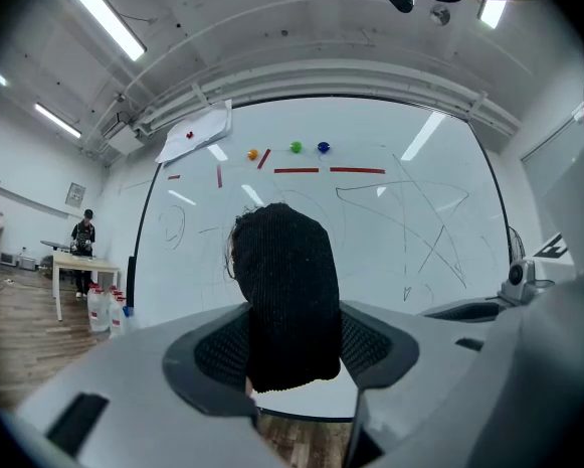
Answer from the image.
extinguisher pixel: Not found.
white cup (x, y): White cup not visible.
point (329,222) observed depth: 12.0 in.
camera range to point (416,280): 10.0 in.
